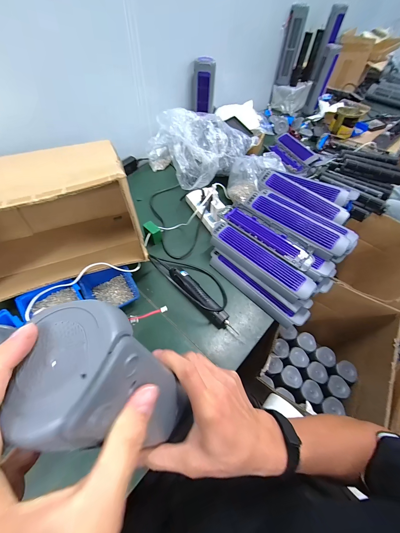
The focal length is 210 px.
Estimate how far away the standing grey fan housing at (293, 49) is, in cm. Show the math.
Edges: (300, 4), (281, 85)
Physical size ≈ 46.0 cm
Size in pixels = √((300 − 281)² + (85 − 4)²) = 83 px
Distance from the camera = focal length × physical size / size in pixels = 210 × 46.0 / 83 = 116.4 cm
